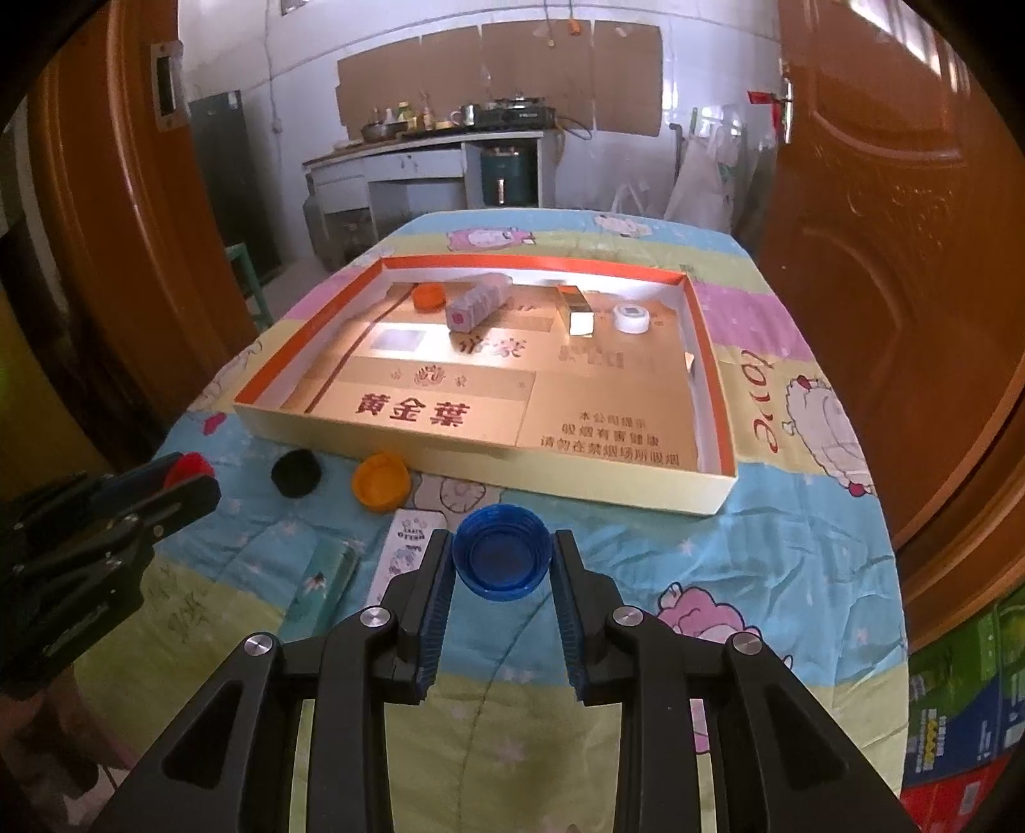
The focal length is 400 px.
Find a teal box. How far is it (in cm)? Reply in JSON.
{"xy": [323, 587], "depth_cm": 15.8}
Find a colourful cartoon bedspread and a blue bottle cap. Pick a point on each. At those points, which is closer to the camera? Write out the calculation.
Colourful cartoon bedspread: at (736, 557), depth: about 16.3 cm
Blue bottle cap: at (501, 561), depth: about 11.8 cm
Compare the depths: 11.8 < 16.3
Closer: blue bottle cap
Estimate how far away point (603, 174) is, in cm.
162.7
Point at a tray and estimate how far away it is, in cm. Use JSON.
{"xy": [486, 467], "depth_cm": 19.3}
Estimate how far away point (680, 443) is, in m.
0.21
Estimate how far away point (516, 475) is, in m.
0.19
